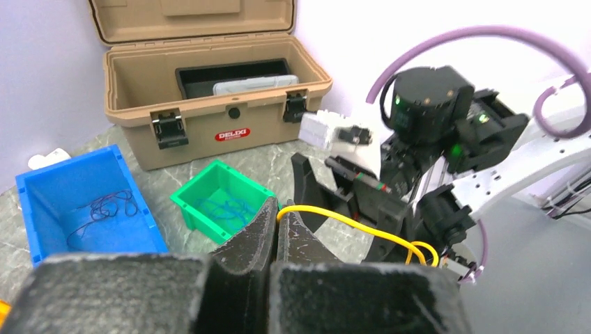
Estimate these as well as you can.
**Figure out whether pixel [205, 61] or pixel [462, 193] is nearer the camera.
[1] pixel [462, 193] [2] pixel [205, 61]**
[1]

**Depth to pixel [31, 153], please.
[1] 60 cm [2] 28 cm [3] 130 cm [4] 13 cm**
[1]

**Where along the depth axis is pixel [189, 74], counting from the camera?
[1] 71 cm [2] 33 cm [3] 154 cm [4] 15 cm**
[1]

